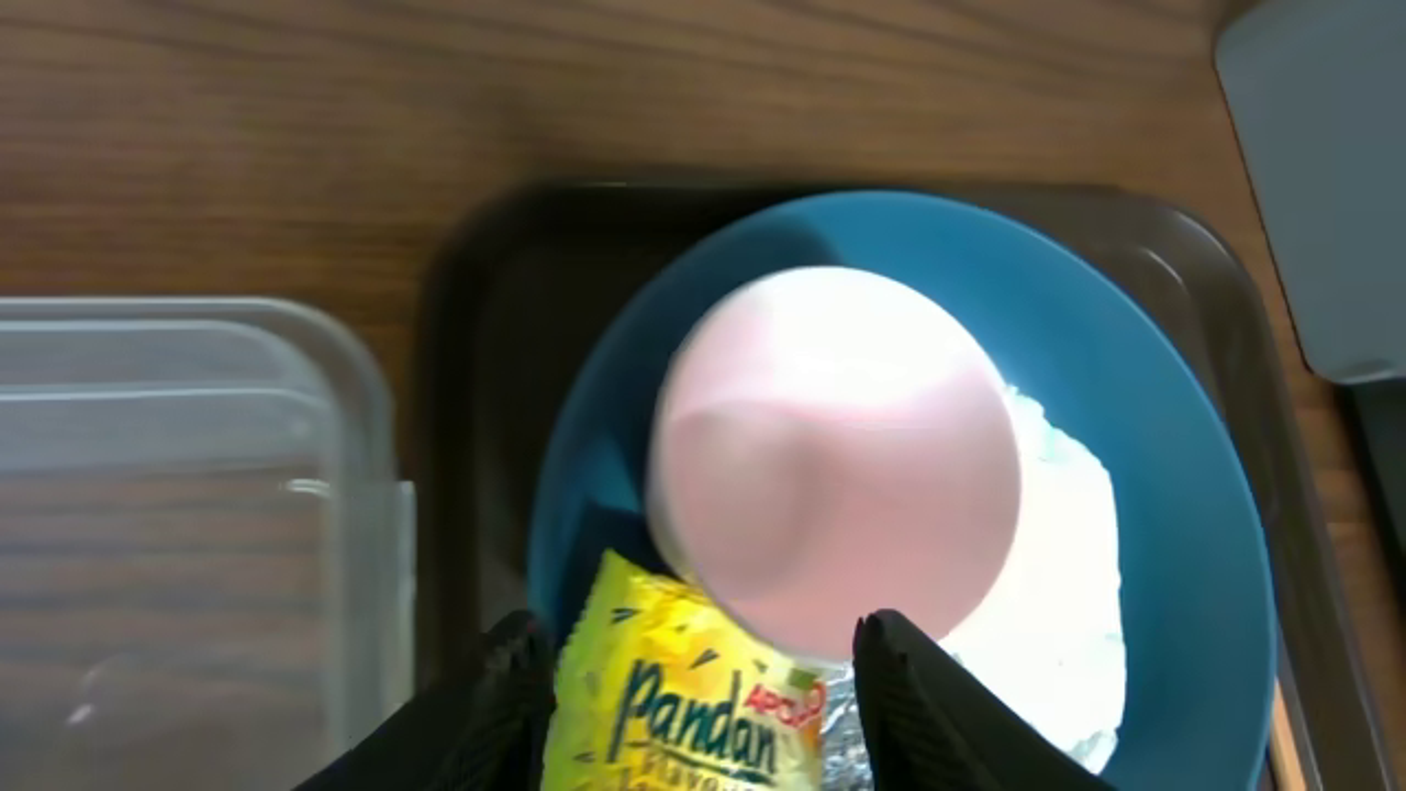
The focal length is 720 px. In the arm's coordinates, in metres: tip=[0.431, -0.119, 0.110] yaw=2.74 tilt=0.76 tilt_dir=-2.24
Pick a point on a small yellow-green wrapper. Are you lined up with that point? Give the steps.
Small yellow-green wrapper: at (668, 715)
Spot straight below the gripper: (623, 624)
Offset right in the picture ≈ 0.012 m
Offset up in the picture ≈ -0.020 m
Picture right, in the arm's axes = (cos(yaw), sin(yaw)) = (cos(2.74), sin(2.74)) = (-0.920, 0.391)
Picture up, in the arm's axes = (-sin(yaw), cos(yaw)) = (-0.391, -0.920)
Move = offset right × picture right + offset up × picture up = 0.012 × (-0.920, 0.391) + (-0.020) × (-0.391, -0.920) = (-0.003, 0.023) m
Target = tip + move = (0.431, -0.119) + (-0.003, 0.023) = (0.428, -0.096) m
Distance to move = √((-0.003)² + 0.023²) = 0.023 m
Lined up (within 0.02 m)? 0.023 ≥ 0.02, so no
